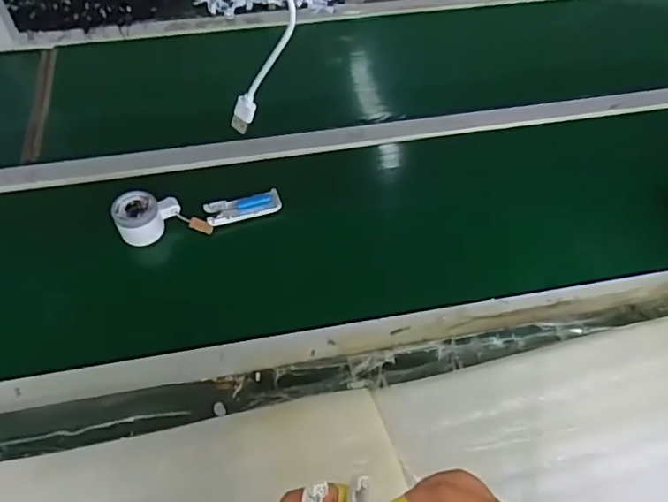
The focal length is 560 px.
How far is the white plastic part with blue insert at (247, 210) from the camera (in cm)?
79.0
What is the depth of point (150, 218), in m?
0.73
